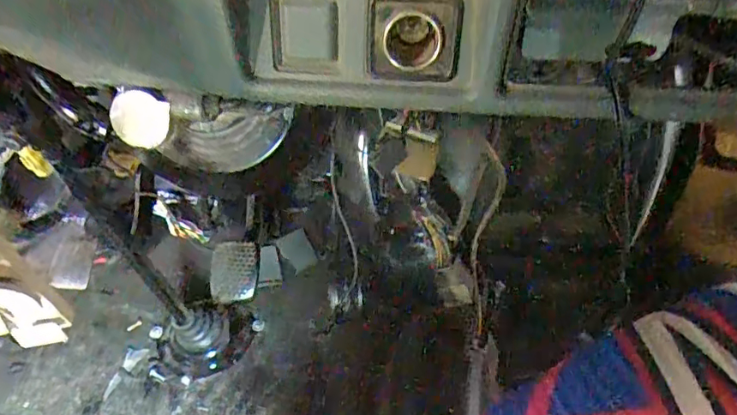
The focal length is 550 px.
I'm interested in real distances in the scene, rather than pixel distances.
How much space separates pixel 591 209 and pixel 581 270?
65mm

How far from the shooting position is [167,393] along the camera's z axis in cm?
63.6

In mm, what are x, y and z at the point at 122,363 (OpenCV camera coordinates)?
(-298, 189, 666)

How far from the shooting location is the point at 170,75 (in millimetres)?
254

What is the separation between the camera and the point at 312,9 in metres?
0.243

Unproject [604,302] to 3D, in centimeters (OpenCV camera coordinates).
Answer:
(23.2, 9.3, 54.0)

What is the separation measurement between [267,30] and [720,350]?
0.238 meters

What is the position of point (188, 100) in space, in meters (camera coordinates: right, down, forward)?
(-0.086, -0.051, 0.263)

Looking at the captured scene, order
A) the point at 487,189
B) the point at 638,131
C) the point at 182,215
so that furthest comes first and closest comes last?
the point at 182,215 > the point at 487,189 > the point at 638,131

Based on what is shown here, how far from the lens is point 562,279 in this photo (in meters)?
0.553

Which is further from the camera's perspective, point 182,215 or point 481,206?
point 182,215

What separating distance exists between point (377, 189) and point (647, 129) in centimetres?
24.2

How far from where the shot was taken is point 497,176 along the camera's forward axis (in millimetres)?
499

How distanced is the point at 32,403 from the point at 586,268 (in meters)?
0.627

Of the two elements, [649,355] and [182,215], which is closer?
[649,355]

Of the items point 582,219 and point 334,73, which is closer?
point 334,73

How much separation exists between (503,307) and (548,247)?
0.250ft

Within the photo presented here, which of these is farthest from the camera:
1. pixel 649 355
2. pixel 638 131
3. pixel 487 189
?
pixel 487 189

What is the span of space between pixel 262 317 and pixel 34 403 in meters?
0.270

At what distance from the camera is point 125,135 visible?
269 millimetres

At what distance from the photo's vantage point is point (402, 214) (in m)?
0.563

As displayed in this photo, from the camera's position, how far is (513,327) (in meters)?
0.560

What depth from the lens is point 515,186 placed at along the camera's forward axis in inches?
19.88
